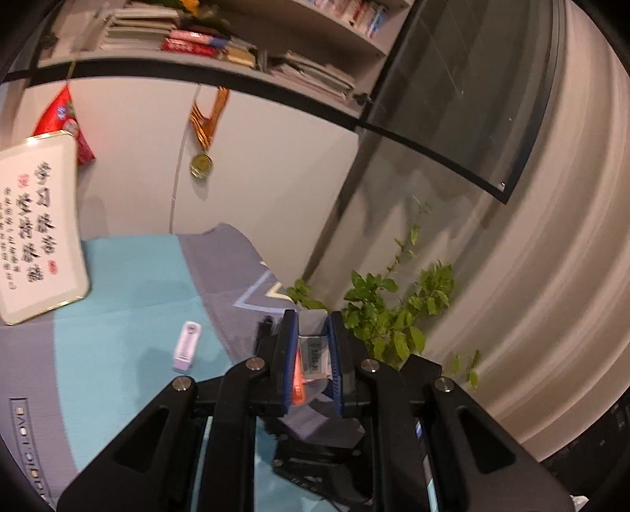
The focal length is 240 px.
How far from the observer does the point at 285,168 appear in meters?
0.668

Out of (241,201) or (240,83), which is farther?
(241,201)

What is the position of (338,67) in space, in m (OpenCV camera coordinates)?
(0.088, -0.742, 0.730)

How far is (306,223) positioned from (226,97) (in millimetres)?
508

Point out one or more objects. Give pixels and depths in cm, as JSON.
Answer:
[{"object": "grey labelled eraser", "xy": [313, 351], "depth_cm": 12.2}, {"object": "lilac correction tape", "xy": [186, 347], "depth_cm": 25.7}]

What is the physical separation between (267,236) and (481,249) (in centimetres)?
67.1

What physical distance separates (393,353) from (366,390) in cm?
66.2

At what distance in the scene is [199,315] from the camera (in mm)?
320

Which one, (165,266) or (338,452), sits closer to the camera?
(338,452)

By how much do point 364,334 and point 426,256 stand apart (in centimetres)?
28.5

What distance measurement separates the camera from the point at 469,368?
21.18 inches

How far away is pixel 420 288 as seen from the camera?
673 millimetres

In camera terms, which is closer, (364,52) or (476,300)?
(476,300)

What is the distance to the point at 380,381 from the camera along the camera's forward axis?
0.068 meters

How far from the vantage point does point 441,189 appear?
2.019ft

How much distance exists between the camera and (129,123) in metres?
0.356

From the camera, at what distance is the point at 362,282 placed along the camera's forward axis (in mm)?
541

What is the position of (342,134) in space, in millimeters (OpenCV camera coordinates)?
(81, -384, 683)
